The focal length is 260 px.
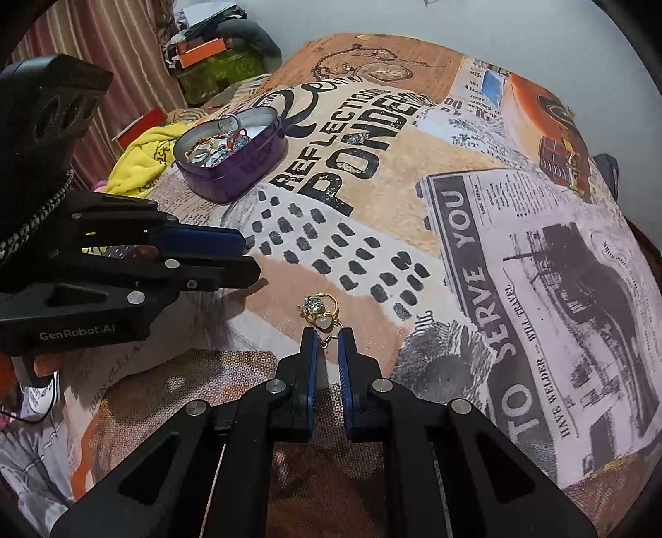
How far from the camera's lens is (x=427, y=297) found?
13.4 centimetres

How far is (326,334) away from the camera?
0.13 m

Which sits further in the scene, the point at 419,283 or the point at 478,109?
the point at 478,109

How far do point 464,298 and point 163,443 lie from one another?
0.15 metres

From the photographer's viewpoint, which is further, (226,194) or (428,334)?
(226,194)

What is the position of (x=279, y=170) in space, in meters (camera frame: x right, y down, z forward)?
(-0.035, -0.084, 0.194)

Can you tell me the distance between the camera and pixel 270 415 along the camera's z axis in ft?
0.22

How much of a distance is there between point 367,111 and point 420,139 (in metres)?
0.06

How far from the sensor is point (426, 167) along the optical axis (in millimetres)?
166

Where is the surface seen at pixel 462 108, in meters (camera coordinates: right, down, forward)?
(0.236, -0.280, 0.316)

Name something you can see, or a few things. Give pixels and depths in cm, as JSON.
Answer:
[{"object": "yellow cloth", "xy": [145, 157], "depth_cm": 41.1}, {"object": "white heart", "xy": [324, 321], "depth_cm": 13.0}]

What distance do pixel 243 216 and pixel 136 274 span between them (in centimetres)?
10.0

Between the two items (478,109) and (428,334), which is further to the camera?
(478,109)

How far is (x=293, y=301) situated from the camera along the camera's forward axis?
0.14 meters

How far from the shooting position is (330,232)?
0.16 meters

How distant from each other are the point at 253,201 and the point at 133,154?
0.49m

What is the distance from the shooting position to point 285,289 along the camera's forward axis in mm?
142

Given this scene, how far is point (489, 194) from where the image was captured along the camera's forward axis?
151 millimetres
